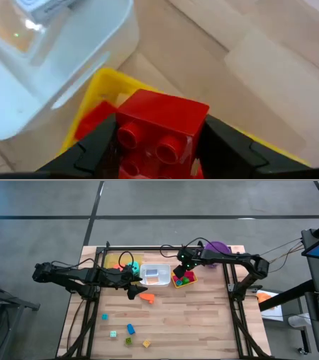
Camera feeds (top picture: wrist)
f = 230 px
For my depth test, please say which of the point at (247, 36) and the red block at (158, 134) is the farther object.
point at (247, 36)
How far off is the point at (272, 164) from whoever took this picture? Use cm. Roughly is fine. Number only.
6
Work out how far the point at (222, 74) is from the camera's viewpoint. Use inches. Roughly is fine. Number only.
8
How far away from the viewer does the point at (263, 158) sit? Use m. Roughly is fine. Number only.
0.07
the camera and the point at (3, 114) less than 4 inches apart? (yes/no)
No
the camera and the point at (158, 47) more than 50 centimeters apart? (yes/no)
No
